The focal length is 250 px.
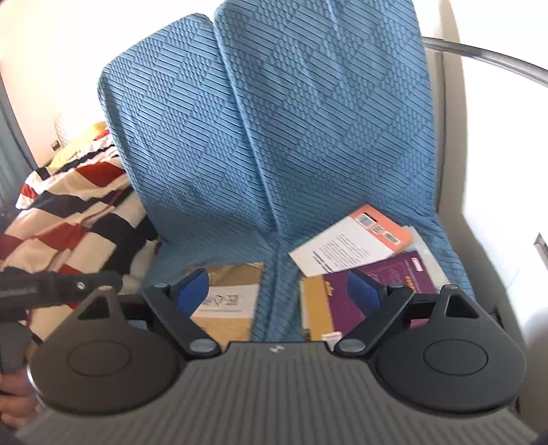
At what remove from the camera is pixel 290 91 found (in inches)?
15.24

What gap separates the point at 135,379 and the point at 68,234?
0.65 m

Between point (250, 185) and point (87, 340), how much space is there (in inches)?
18.55

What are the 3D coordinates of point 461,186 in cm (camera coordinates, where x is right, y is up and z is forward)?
(42.7, 6.3, 46.4)

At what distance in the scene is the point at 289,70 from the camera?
0.38 meters

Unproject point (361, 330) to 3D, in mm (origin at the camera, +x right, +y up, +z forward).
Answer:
(24, -33, 62)

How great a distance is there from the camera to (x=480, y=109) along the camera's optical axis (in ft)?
1.07

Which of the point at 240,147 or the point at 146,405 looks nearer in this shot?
the point at 146,405

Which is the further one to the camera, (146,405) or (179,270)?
(179,270)

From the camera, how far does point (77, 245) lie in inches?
17.99

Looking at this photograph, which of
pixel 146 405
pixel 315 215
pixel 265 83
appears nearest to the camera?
pixel 146 405

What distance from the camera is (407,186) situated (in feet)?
1.55

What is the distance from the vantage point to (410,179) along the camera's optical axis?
1.521ft

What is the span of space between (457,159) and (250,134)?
18.02 inches

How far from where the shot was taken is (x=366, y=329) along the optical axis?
0.06 meters

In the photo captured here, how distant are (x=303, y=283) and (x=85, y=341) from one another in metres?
0.38

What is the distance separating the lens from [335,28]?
0.34 m
